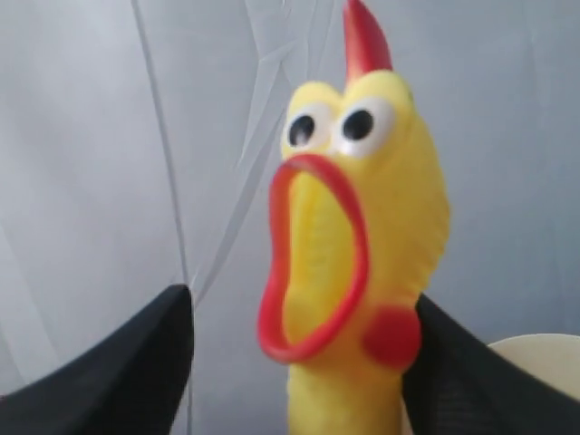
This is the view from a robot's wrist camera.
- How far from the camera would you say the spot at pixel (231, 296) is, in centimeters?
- about 42.4 centimeters
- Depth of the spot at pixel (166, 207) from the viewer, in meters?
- about 0.388 meters
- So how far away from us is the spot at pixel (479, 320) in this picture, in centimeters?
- about 49.0 centimeters
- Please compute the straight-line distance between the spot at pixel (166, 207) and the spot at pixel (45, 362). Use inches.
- about 6.8 inches
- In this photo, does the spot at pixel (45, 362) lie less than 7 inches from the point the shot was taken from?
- nope
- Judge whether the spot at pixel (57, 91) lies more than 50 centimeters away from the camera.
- nope
